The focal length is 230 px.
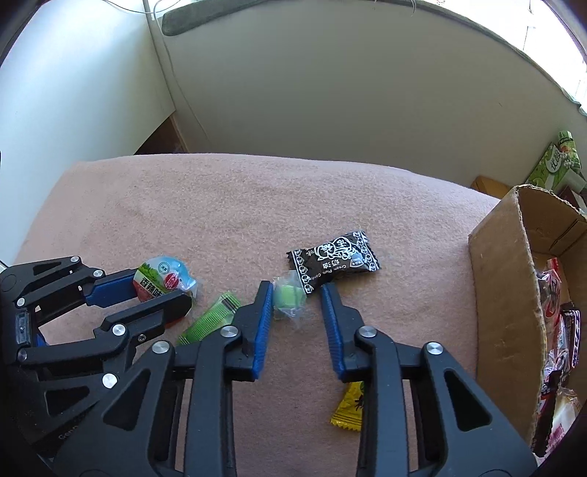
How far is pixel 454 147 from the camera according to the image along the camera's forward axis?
481 mm

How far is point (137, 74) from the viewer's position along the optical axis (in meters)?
0.363

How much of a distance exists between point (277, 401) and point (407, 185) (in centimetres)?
17.4

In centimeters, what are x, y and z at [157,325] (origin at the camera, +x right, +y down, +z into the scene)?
(-6.7, 4.6, 8.9)

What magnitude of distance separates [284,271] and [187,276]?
5.8cm

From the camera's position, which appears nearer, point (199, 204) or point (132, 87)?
point (199, 204)

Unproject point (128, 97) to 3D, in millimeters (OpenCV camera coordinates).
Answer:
(-413, -332, 371)

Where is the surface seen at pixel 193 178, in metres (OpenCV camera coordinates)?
(-0.089, -0.046, 0.181)

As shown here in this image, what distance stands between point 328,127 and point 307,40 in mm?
236

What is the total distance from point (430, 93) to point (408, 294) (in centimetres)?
51.1

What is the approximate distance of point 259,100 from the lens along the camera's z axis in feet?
1.625

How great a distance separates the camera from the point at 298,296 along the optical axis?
0.390 ft

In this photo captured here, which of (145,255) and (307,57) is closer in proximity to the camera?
(145,255)

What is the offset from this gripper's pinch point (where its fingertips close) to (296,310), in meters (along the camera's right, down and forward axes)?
(0.000, 0.006, -0.012)

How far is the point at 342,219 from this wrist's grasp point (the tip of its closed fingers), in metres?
0.058

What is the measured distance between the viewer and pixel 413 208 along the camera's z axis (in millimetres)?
150

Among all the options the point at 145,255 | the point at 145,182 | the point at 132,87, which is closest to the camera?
the point at 145,255

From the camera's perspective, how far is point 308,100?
47.8cm

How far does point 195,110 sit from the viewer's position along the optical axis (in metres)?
0.536

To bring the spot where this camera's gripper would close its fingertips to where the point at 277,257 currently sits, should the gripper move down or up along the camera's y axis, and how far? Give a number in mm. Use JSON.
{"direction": "up", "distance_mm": 20}

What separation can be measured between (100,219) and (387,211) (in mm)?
260

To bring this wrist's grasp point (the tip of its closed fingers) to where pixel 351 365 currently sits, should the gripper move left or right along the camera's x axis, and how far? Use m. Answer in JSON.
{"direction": "right", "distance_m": 0.018}

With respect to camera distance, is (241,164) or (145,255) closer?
(145,255)

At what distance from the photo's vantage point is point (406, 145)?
52.6 centimetres

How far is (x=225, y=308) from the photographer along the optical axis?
0.391ft

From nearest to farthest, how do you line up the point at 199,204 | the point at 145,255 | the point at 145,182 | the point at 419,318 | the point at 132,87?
1. the point at 419,318
2. the point at 145,255
3. the point at 199,204
4. the point at 145,182
5. the point at 132,87

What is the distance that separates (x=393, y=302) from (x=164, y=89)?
0.726 meters
